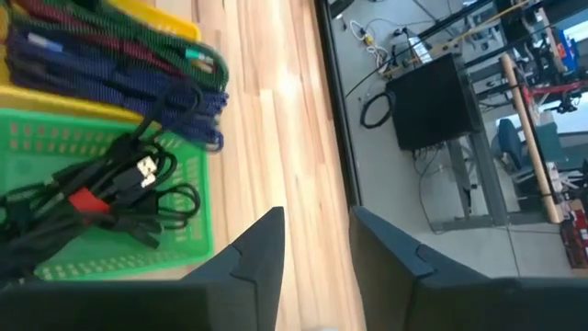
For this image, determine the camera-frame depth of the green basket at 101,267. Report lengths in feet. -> 0.7
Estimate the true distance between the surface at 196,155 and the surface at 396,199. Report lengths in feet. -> 6.9
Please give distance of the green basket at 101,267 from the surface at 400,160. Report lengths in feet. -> 7.8
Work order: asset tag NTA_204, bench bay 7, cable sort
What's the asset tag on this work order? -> NTA_204
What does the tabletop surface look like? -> It has a light wood-grain pattern made of narrow planks or strips.
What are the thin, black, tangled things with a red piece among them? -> A bundle of black cables
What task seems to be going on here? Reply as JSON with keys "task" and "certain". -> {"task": "handling or sorting bundled cables and cords in baskets", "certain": false}
